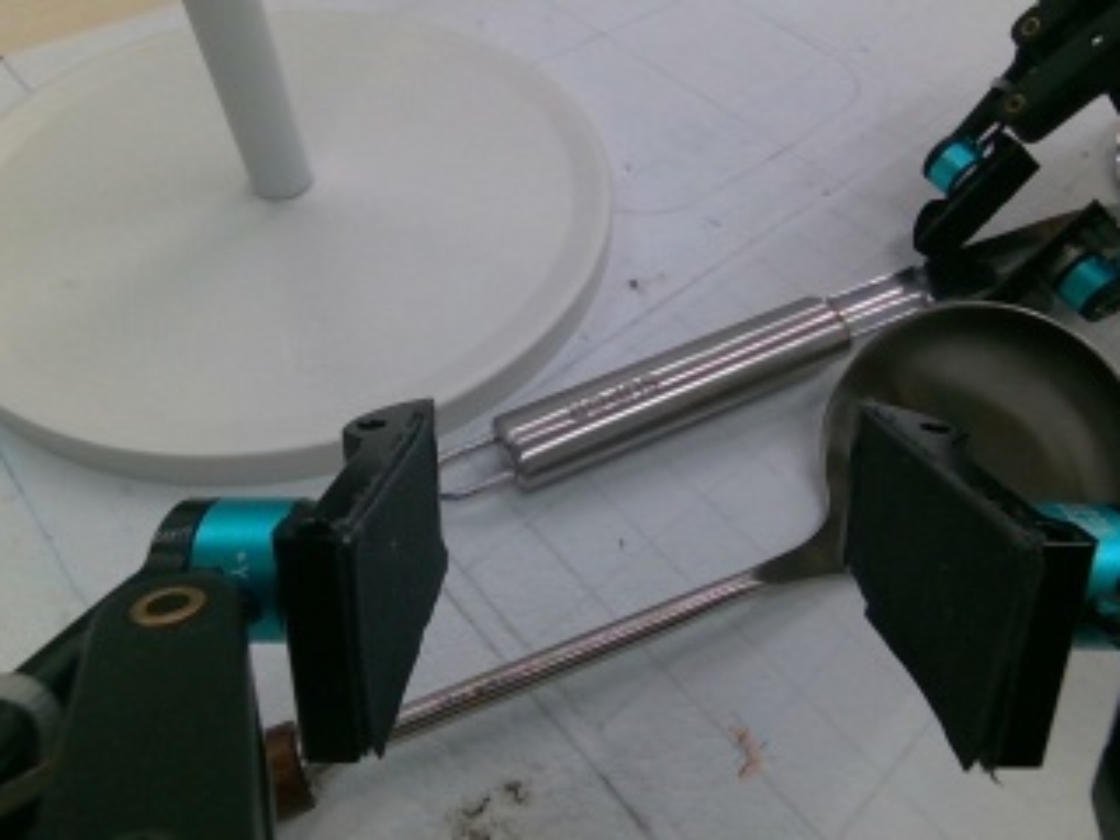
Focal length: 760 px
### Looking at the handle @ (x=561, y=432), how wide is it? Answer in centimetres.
1.9 cm

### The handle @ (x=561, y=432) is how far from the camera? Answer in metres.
0.192 m

